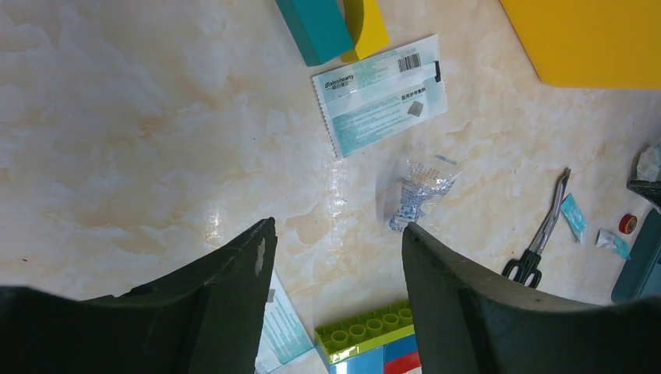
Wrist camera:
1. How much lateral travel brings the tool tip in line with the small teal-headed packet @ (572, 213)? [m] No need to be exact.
Taken left-right from the claw, the small teal-headed packet @ (572, 213) is located 0.27 m right.
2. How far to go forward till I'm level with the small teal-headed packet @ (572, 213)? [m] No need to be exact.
The approach-axis offset between the TCP and the small teal-headed packet @ (572, 213) is 0.14 m.
